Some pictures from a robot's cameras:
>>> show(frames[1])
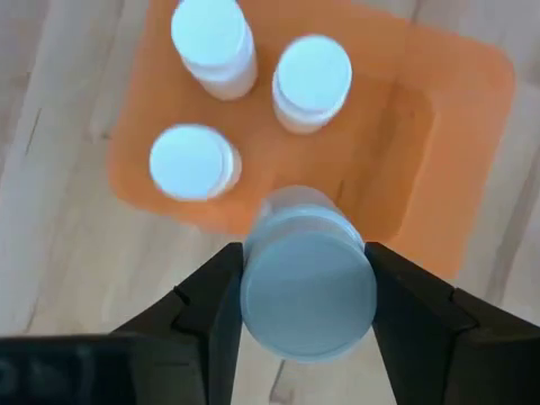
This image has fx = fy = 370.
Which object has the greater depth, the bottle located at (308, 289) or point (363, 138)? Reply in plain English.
Point (363, 138), I'd say.

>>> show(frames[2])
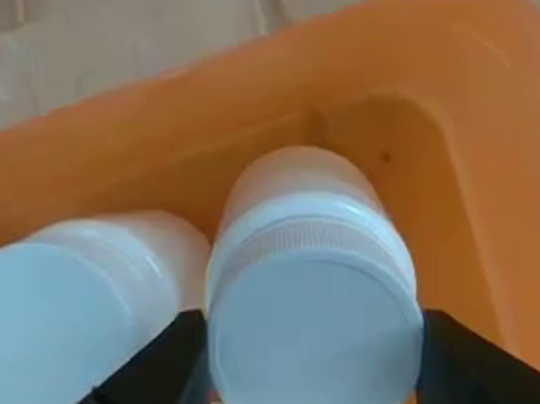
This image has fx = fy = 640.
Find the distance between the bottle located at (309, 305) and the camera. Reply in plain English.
Depth: 9.9 centimetres.

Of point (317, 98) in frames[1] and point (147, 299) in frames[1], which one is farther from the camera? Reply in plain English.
Point (147, 299) in frames[1] is further away.

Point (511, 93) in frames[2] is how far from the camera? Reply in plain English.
Somewhere near 16.7 centimetres.

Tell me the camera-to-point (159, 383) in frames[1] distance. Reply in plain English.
Around 4.7 centimetres.

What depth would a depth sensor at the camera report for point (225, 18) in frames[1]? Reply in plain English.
Maybe 17.1 centimetres.

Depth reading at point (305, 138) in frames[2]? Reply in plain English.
Approximately 17.2 centimetres.

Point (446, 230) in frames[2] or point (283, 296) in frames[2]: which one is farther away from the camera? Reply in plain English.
The farther one is point (446, 230) in frames[2].

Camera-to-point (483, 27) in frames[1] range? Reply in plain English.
About 23.8 centimetres.

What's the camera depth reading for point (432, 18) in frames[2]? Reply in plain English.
It's roughly 16.8 centimetres from the lens.

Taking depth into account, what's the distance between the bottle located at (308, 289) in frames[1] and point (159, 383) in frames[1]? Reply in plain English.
Around 4.9 centimetres.

